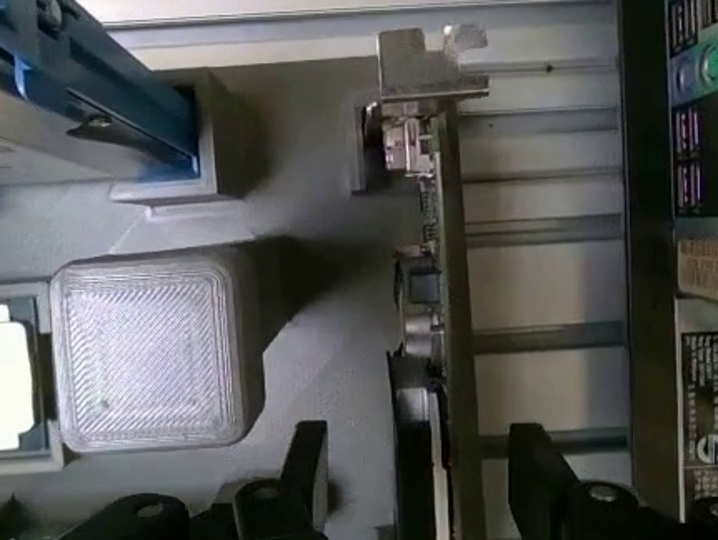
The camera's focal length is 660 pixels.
How far does pixel column 85, row 202 lie from the point of view of this shot? Answer in a sentence.
=> From the viewpoint of this photo, pixel column 85, row 202 is 23.3cm away.
Distance from pixel column 125, row 240 to pixel column 192, row 259? Answer in a sentence.
=> The segment joining pixel column 192, row 259 and pixel column 125, row 240 has a length of 15.0cm.
How far is it from pixel column 85, row 202 over to pixel column 70, row 504? Answer in a sentence.
=> The vector from pixel column 85, row 202 to pixel column 70, row 504 has a length of 10.7cm.
At what distance from the camera does pixel column 192, row 259 appear? Answer in a sentence.
=> The range from the camera to pixel column 192, row 259 is 9.6cm.
